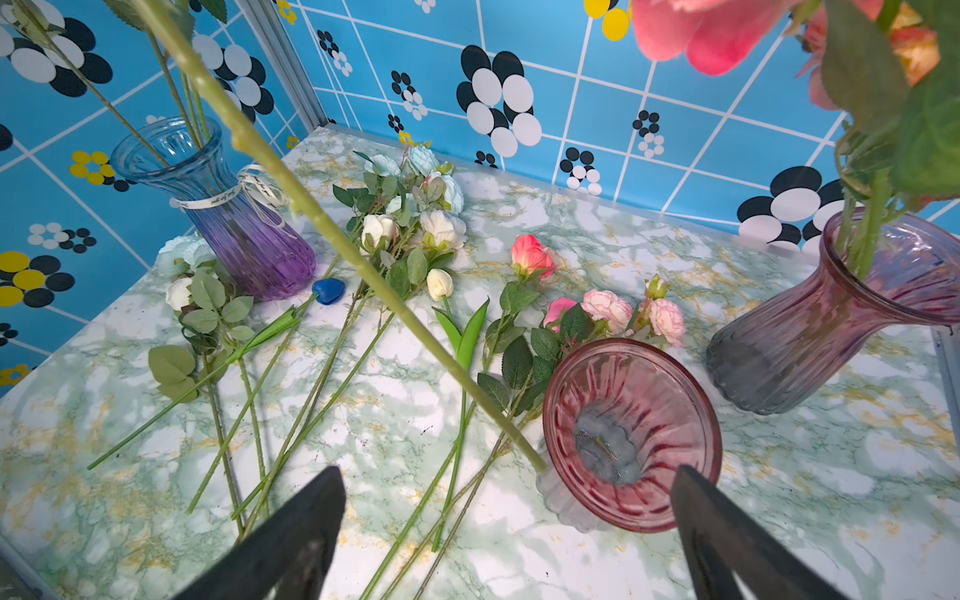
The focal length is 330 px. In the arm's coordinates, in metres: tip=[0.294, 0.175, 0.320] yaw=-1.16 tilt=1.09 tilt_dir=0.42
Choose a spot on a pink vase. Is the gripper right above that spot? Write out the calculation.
Pink vase: pixel (775, 355)
Spot straight below the gripper: (505, 533)
Error right in the image ≈ 0.266 m
Error up in the image ≈ 0.135 m
Image right, in the arm's axes = (cos(yaw), sin(yaw)) = (cos(-1.16), sin(-1.16)) = (0.399, -0.917)
Image up, in the arm's axes = (-sin(yaw), cos(yaw)) = (0.917, 0.399)
Move = error right × image right + error up × image up = 0.266 × (0.399, -0.917) + 0.135 × (0.917, 0.399) = (0.230, -0.190) m
Target = tip + move = (0.294, 0.175) + (0.230, -0.190) = (0.524, -0.015) m
Distance to move = √(0.230² + (-0.190)²) = 0.298 m
Lined up (within 0.02 m)? 0.298 ≥ 0.02, so no
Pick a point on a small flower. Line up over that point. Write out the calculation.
Small flower: pixel (665, 311)
Spot straight below the gripper: (505, 533)
Error right in the image ≈ 0.192 m
Error up in the image ≈ 0.208 m
Image right, in the arm's axes = (cos(yaw), sin(yaw)) = (cos(-1.16), sin(-1.16)) = (0.399, -0.917)
Image up, in the arm's axes = (-sin(yaw), cos(yaw)) = (0.917, 0.399)
Move = error right × image right + error up × image up = 0.192 × (0.399, -0.917) + 0.208 × (0.917, 0.399) = (0.267, -0.093) m
Target = tip + move = (0.294, 0.175) + (0.267, -0.093) = (0.561, 0.082) m
Distance to move = √(0.267² + (-0.093)²) = 0.283 m
Lined up before moving (within 0.02 m)? 0.283 ≥ 0.02, so no
